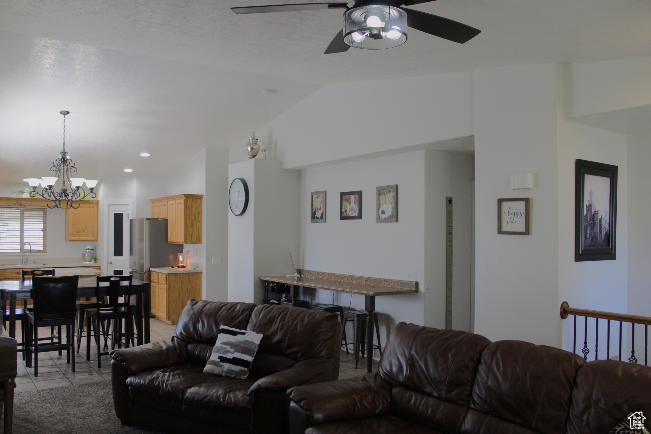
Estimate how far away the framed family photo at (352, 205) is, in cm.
603.9
